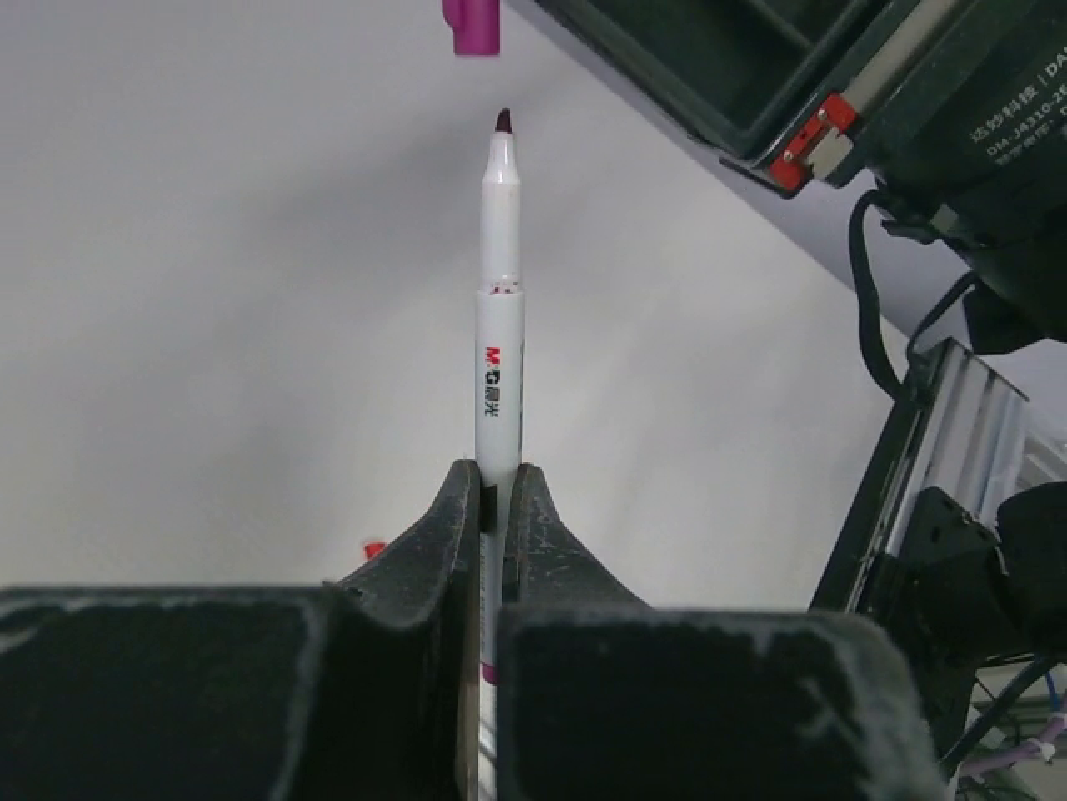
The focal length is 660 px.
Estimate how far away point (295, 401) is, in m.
0.355
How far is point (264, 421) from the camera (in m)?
0.344
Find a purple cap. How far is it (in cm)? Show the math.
Pixel: (472, 34)
Edge pixels: (452, 28), (499, 28)
Size in the image = 499 - 452 = 47 px
True size ≈ 1.0 cm
Distance from the camera = focal length · true size / size in the image = 660 · 1.0 / 47 = 14.0 cm
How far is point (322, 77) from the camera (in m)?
0.484
